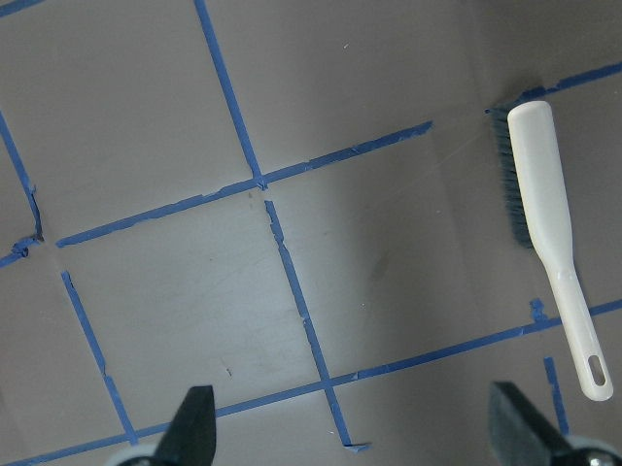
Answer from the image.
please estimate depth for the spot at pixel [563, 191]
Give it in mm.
408
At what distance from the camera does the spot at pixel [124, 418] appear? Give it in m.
0.525
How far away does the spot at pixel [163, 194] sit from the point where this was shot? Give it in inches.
18.7
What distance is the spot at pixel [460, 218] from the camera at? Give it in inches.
18.4
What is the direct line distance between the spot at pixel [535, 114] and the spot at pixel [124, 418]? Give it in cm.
54.0
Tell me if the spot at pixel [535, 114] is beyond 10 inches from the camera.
yes
